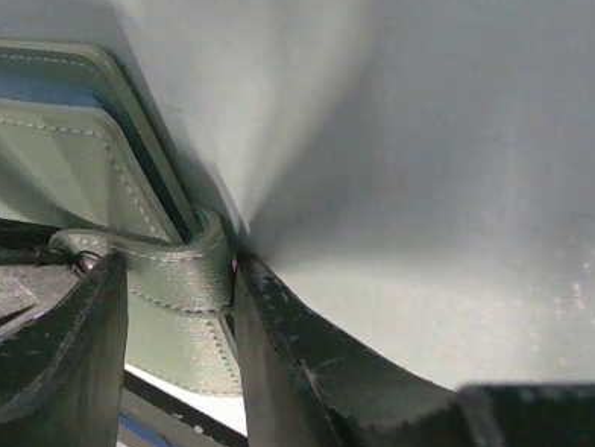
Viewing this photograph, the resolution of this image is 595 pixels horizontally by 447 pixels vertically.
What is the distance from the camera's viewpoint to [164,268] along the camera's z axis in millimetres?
139

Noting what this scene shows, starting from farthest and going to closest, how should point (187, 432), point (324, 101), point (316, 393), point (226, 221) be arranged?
1. point (187, 432)
2. point (226, 221)
3. point (324, 101)
4. point (316, 393)

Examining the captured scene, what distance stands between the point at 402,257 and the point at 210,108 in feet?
0.138

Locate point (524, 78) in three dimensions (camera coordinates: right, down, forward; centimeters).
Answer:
(2.5, -1.7, 7.9)

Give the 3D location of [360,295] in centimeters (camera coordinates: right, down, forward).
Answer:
(1.2, 1.4, 13.5)

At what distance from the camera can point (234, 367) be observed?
17.0 centimetres

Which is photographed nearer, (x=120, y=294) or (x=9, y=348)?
(x=9, y=348)

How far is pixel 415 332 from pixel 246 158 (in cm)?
4.8

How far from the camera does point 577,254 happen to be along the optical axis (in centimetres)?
9.7

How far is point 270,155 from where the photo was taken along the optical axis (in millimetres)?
115

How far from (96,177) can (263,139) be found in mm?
37

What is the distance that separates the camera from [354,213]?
0.116 m

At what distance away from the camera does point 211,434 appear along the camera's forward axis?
0.285 metres

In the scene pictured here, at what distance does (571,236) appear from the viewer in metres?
0.095

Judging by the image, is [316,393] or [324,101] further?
[324,101]

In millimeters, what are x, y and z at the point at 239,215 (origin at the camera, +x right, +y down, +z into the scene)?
(-13, -2, 136)

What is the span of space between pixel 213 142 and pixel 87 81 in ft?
0.089

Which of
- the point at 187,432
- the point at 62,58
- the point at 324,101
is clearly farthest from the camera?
the point at 187,432

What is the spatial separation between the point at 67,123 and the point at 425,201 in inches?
2.55

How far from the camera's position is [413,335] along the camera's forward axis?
136mm

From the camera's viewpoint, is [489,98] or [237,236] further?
[237,236]

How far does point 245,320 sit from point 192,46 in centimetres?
5.0

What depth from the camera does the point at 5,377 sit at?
74 millimetres
